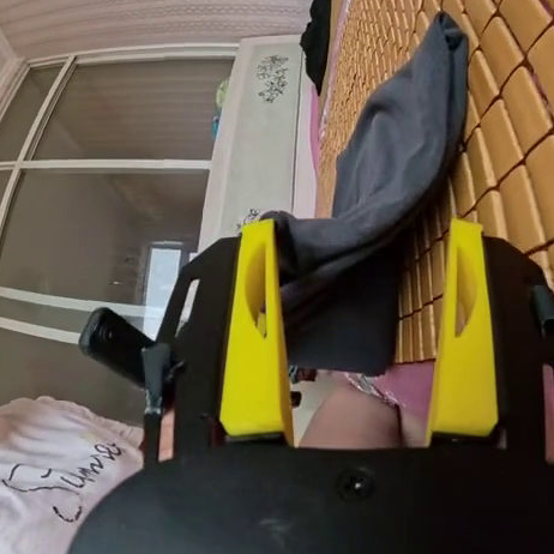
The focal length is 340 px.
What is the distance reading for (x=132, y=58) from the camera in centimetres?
210.3

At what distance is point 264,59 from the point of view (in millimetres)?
1907

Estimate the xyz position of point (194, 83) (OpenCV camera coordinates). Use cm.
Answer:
(-63.8, -132.2, 211.9)

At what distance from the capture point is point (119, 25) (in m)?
1.868

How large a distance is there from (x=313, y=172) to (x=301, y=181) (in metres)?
0.080

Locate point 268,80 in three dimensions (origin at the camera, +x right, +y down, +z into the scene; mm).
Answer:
(-99, -1196, 1867)

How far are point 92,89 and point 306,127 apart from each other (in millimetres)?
1781

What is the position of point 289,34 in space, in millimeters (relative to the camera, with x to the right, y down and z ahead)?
(15, -1625, 1909)

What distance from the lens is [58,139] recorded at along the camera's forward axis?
2050 millimetres

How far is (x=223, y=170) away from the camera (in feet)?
5.934

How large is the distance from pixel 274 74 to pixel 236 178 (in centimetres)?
74.4

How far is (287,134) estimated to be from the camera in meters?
1.763

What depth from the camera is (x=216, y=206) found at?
1776mm

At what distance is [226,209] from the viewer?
5.771 ft

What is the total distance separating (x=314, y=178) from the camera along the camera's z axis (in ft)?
5.385
